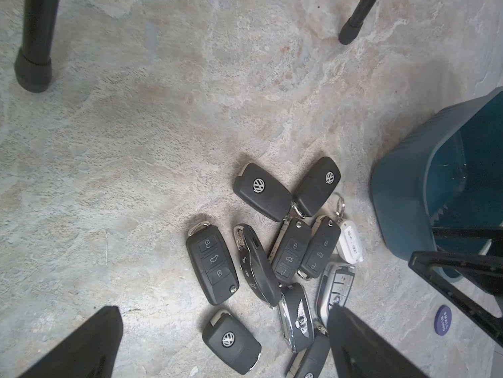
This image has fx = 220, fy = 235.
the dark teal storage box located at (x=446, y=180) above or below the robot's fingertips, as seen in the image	above
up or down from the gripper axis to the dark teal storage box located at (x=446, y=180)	down
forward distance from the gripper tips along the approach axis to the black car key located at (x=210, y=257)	84 mm
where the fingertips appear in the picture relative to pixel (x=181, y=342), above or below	above
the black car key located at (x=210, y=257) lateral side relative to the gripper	left
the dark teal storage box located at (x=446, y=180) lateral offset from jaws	right by 350 mm
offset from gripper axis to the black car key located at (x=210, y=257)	left by 12 mm, down by 49 mm
